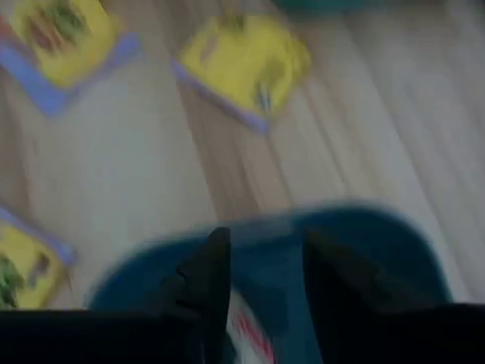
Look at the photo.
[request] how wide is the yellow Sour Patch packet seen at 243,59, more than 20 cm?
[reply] No
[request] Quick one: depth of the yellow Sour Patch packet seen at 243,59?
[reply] The yellow Sour Patch packet seen at 243,59 sits about 23.1 cm away.
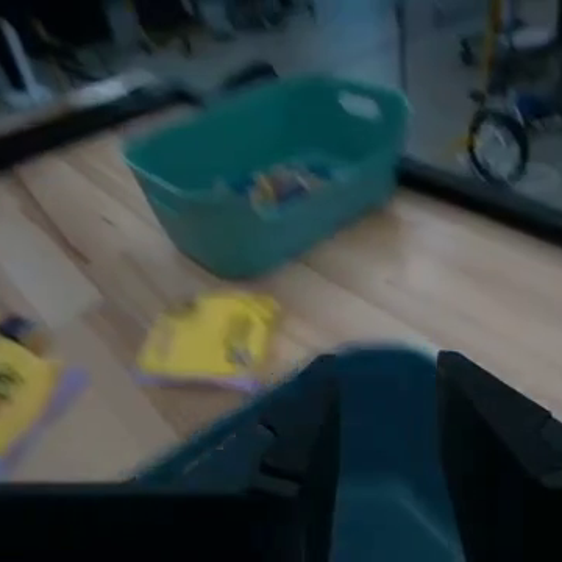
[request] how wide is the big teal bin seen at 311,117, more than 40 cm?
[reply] No
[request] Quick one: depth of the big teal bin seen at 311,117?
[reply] The big teal bin seen at 311,117 sits about 47.9 cm away.
